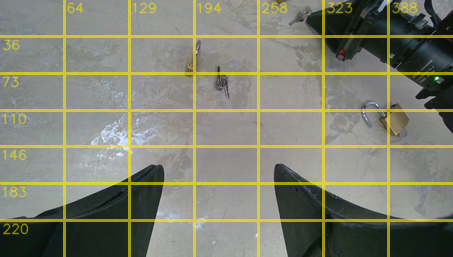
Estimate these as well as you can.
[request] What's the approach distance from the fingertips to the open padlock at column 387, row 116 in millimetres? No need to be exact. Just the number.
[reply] 214
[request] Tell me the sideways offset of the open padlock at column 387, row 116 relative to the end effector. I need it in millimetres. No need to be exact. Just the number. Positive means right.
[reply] 292
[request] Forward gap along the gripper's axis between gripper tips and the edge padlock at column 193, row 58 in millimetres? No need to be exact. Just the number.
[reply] 170
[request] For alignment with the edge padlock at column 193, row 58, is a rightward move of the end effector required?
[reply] No.
